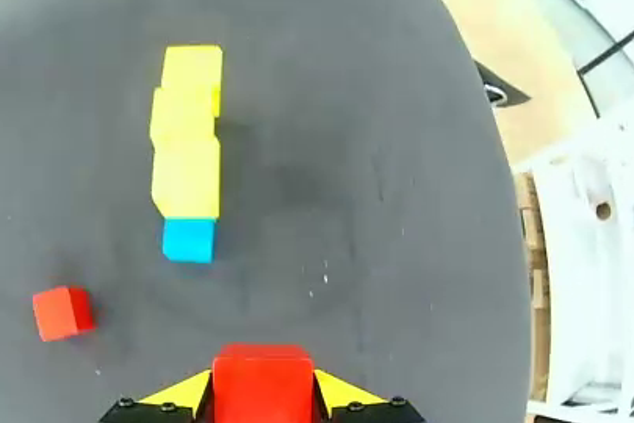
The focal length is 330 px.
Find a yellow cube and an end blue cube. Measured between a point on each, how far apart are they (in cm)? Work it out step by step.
Yellow cube: at (187, 168), depth: about 14.3 cm
End blue cube: at (190, 238), depth: about 19.6 cm
Offset in the image plane: about 3.2 cm
Depth offset = 19.6 - 14.3 = 5.3 cm
Total distance = sqrt(offset in the image plane^2 + depth offset^2) = sqrt(3.2^2 + 5.3^2) = 6.2 cm
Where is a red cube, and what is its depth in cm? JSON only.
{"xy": [64, 317], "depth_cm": 17.6}
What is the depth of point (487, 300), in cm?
25.5
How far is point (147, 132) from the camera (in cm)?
23.1
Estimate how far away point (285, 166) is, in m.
0.243
